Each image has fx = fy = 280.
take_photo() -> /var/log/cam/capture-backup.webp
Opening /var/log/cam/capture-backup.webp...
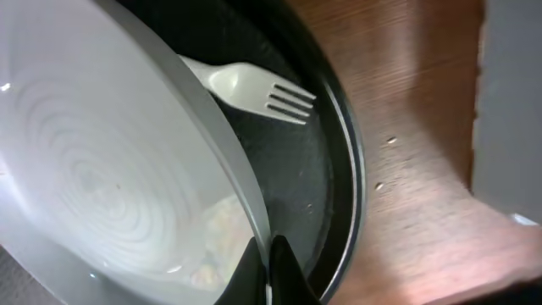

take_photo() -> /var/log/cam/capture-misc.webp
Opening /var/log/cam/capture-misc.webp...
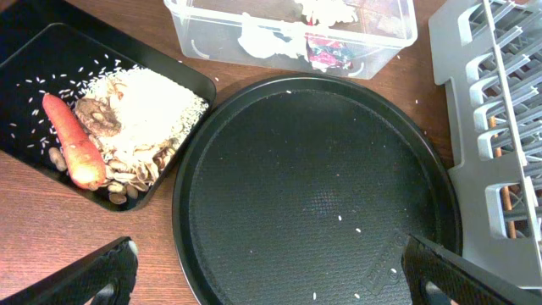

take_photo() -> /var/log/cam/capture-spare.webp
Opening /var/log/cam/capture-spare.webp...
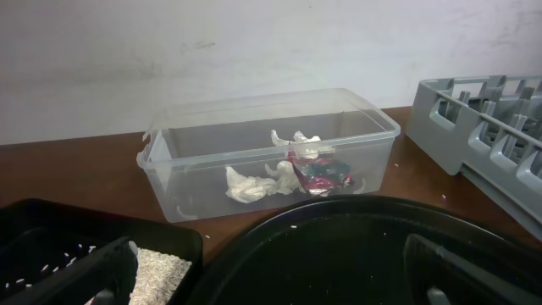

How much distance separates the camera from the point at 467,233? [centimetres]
Along the camera's viewing axis, the point at 467,233 is 30.2 centimetres out.
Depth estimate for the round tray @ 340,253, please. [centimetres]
The estimated depth of the round tray @ 340,253 from the camera is 29.4 centimetres.
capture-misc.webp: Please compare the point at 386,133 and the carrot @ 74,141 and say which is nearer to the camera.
From the camera's viewpoint, the closer of the point at 386,133 and the carrot @ 74,141 is the carrot @ 74,141.
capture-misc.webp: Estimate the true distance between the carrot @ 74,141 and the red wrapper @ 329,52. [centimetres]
The 3D distance between the carrot @ 74,141 and the red wrapper @ 329,52 comes to 32.1 centimetres.
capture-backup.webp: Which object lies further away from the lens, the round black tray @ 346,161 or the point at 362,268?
Of the pair the round black tray @ 346,161 and the point at 362,268, the one farther out is the point at 362,268.
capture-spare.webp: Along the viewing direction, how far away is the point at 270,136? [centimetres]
The camera is separated from the point at 270,136 by 48.1 centimetres.
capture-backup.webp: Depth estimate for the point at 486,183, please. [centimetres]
In camera coordinates, the point at 486,183 has a depth of 19.6 centimetres.
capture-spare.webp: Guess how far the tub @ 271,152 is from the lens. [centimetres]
The image puts the tub @ 271,152 at a depth of 30.8 centimetres.
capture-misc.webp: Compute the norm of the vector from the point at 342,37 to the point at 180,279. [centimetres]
The straight-line distance between the point at 342,37 and the point at 180,279 is 33.4 centimetres.
